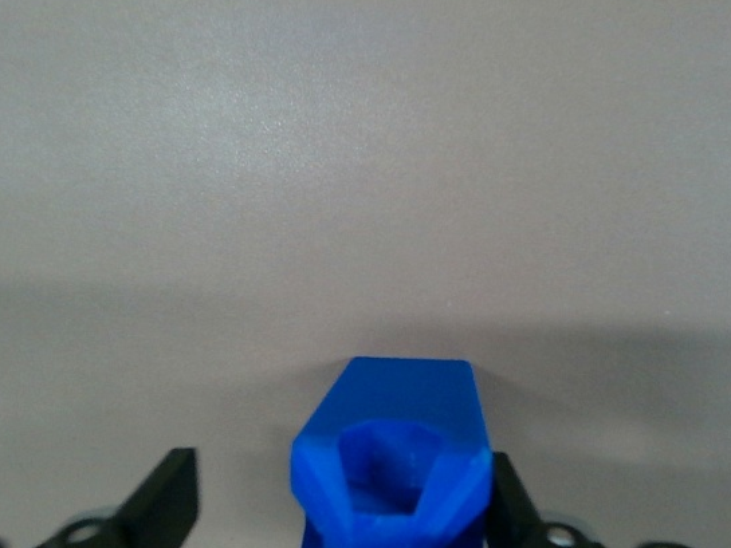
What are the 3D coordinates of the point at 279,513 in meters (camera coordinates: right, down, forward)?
(-0.034, 0.094, 0.203)

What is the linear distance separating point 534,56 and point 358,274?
9.8 cm

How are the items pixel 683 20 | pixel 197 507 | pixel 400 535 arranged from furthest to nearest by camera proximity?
pixel 683 20 > pixel 197 507 > pixel 400 535

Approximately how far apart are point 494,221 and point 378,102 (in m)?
0.059

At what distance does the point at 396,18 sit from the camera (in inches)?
7.16

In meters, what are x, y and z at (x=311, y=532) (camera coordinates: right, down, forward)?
(-0.013, 0.065, 0.129)

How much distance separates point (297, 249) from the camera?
0.633 ft

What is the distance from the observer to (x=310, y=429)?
12.5 centimetres

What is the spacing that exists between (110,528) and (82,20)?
18.2cm

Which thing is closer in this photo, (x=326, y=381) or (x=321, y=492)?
(x=321, y=492)

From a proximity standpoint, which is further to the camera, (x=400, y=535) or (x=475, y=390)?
(x=475, y=390)

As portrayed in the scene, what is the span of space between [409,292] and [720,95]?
12.6cm

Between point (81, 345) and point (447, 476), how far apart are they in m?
0.163

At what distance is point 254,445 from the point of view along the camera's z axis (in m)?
0.202

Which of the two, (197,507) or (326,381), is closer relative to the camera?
(197,507)

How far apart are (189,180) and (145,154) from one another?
0.065 ft

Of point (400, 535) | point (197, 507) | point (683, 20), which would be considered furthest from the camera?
point (683, 20)

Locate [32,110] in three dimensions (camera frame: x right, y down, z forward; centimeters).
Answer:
(-12.8, -6.3, 20.1)

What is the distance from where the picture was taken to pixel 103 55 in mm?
196

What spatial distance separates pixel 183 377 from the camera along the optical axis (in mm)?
203

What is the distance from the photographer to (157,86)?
7.66 inches

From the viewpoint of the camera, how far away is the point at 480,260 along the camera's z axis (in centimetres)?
18.5

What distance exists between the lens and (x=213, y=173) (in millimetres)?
195
